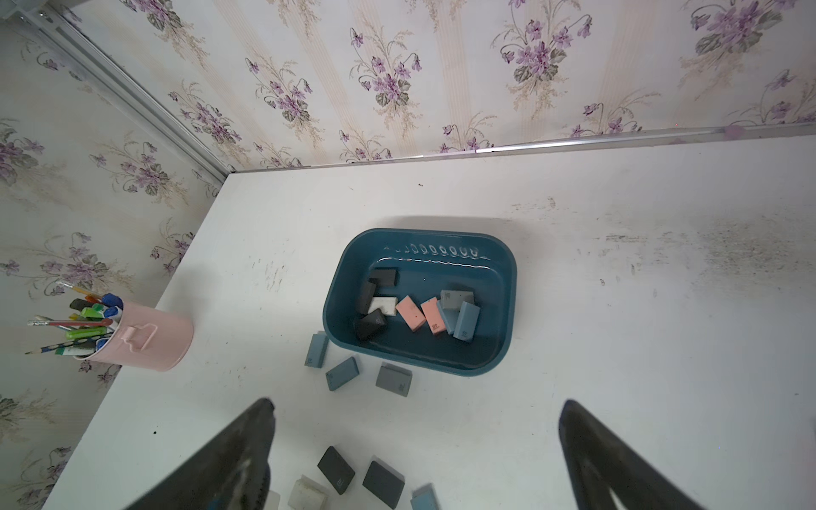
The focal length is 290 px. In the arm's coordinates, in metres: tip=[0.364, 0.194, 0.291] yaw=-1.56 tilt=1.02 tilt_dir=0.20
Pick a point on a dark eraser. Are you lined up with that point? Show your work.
Dark eraser: at (332, 464)
Going straight down, the gripper lands at: (483, 429)
Error right in the picture ≈ -0.185 m
Error up in the picture ≈ -0.037 m
Picture right, in the arm's axes = (cos(yaw), sin(yaw)) = (cos(-1.56), sin(-1.56)) = (0.011, -1.000)
Picture up, in the arm's axes = (-sin(yaw), cos(yaw)) = (1.000, 0.011)
Move = error right × picture right + error up × picture up = -0.185 × (0.011, -1.000) + (-0.037) × (1.000, 0.011) = (-0.039, 0.185) m
Goal = tip + move = (0.364, 0.194) + (-0.039, 0.185) = (0.325, 0.379) m
Length of the move = √((-0.039)² + 0.185²) = 0.189 m
Lined up (within 0.02 m)? 0.189 ≥ 0.02, so no
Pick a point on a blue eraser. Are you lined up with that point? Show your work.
Blue eraser: at (468, 314)
Going straight down, the gripper lands at: (483, 429)
Error right in the picture ≈ -0.002 m
Error up in the picture ≈ 0.120 m
Picture right, in the arm's axes = (cos(yaw), sin(yaw)) = (cos(-1.56), sin(-1.56)) = (0.011, -1.000)
Picture up, in the arm's axes = (-sin(yaw), cos(yaw)) = (1.000, 0.011)
Move = error right × picture right + error up × picture up = -0.002 × (0.011, -1.000) + 0.120 × (1.000, 0.011) = (0.120, 0.003) m
Goal = tip + move = (0.364, 0.194) + (0.120, 0.003) = (0.484, 0.197) m
Length of the move = √(0.120² + 0.003²) = 0.120 m
Lined up (within 0.02 m)? 0.120 ≥ 0.02, so no
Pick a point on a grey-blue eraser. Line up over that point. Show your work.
Grey-blue eraser: at (344, 372)
Going straight down, the gripper lands at: (483, 429)
Error right in the picture ≈ -0.182 m
Error up in the picture ≈ 0.062 m
Picture right, in the arm's axes = (cos(yaw), sin(yaw)) = (cos(-1.56), sin(-1.56)) = (0.011, -1.000)
Picture up, in the arm's axes = (-sin(yaw), cos(yaw)) = (1.000, 0.011)
Move = error right × picture right + error up × picture up = -0.182 × (0.011, -1.000) + 0.062 × (1.000, 0.011) = (0.060, 0.183) m
Goal = tip + move = (0.364, 0.194) + (0.060, 0.183) = (0.424, 0.377) m
Length of the move = √(0.060² + 0.183²) = 0.193 m
Lined up before moving (within 0.02 m)? 0.193 ≥ 0.02, so no
